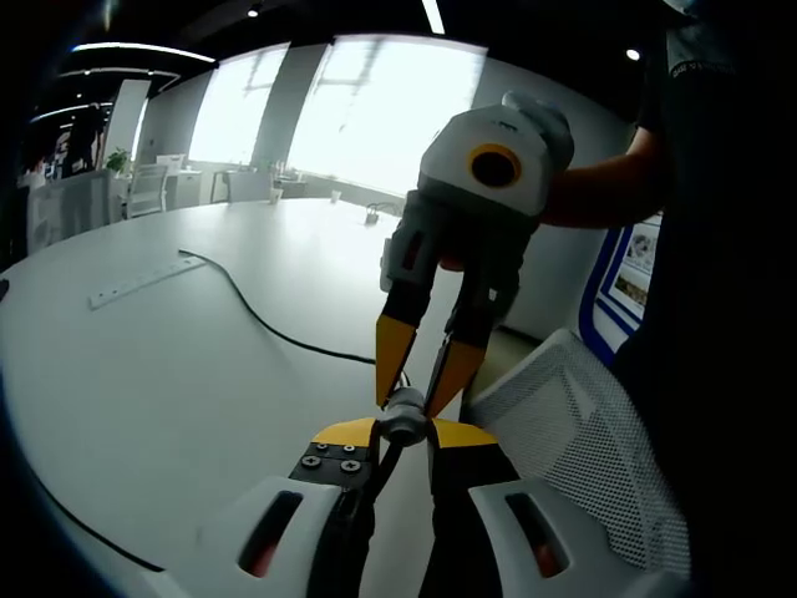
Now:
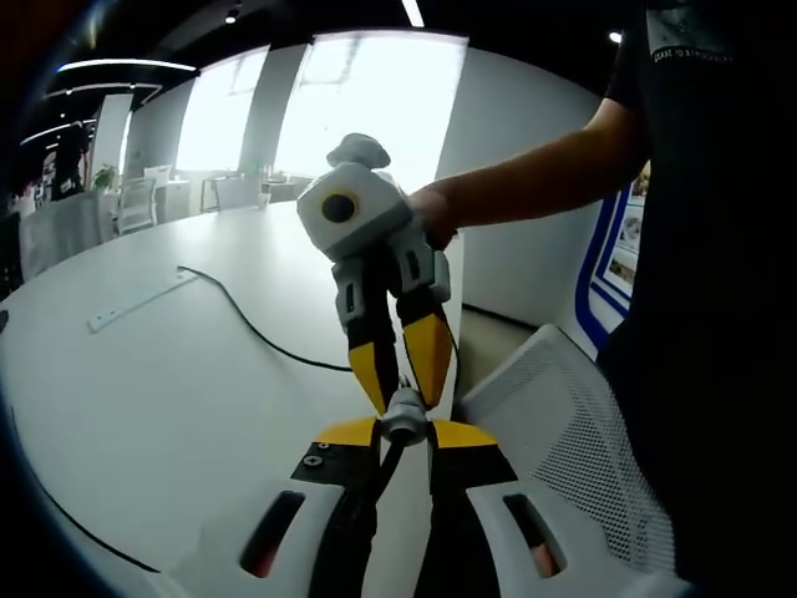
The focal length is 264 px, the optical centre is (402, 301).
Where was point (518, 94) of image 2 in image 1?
hidden
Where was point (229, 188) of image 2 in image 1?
[241, 181]
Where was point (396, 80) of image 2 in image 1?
[413, 85]
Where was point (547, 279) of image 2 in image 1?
[552, 293]
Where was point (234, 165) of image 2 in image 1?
[247, 159]
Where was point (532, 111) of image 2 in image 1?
hidden
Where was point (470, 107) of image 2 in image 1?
hidden
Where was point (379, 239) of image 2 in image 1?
moved
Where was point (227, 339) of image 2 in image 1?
[229, 325]
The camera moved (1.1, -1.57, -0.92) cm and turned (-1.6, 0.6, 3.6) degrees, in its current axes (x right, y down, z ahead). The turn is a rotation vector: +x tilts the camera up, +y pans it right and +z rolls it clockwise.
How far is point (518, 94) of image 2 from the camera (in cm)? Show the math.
In image 1: hidden, so can't triangulate
Depth ≈ 165.8 cm
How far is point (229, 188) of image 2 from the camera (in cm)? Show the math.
In image 1: (241, 181)
Lens distortion: too large to triangulate
Depth ≈ 117.8 cm
